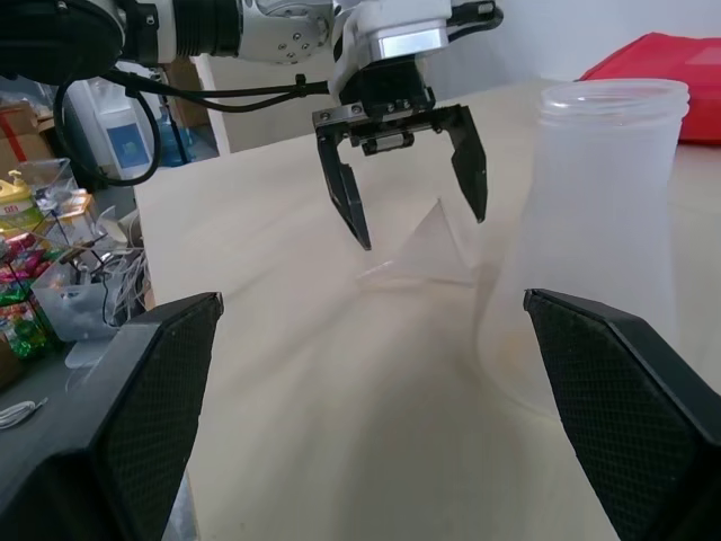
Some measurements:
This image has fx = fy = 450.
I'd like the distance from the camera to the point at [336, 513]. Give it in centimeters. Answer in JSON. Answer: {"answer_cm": 17.9}
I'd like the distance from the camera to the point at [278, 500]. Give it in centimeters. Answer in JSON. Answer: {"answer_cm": 18.8}
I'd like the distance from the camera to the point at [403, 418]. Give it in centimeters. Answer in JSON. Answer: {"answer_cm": 21.6}
